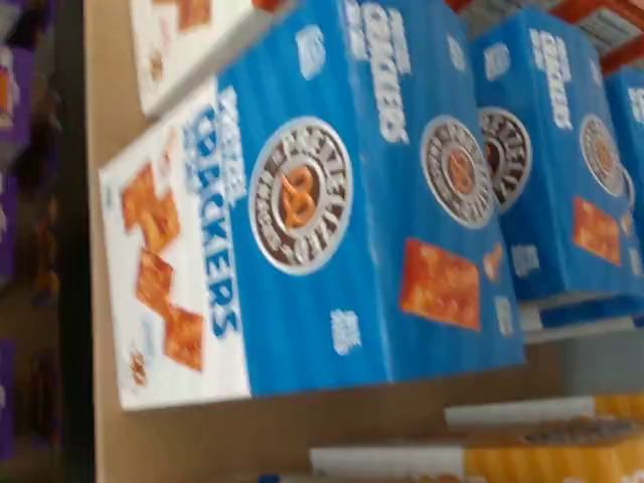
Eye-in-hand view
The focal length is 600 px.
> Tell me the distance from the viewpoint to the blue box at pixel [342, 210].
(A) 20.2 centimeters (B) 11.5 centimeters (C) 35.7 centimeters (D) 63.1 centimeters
(A) 20.2 centimeters
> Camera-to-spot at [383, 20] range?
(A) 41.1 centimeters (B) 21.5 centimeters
(B) 21.5 centimeters
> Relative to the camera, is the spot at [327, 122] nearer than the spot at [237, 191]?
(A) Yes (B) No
(A) Yes
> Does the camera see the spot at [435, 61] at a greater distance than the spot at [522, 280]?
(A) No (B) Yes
(A) No
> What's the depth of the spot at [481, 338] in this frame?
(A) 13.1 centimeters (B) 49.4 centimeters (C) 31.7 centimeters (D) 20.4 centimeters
(D) 20.4 centimeters
